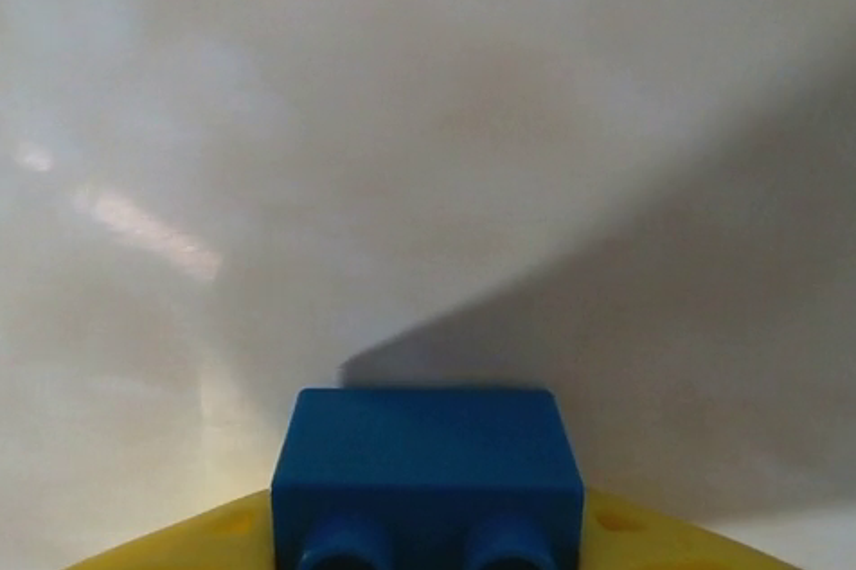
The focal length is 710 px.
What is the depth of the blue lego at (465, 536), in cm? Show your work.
Actual span ~ 3.2 cm
Endpoints: (276, 536), (579, 536)
Span in the image = 579 - 276 = 303 px
Depth = focal length * actual span / span in the image = 710 * 3.2 / 303 = 7.5 cm
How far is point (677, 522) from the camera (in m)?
0.077
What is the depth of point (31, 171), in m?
0.082
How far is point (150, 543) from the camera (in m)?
0.075
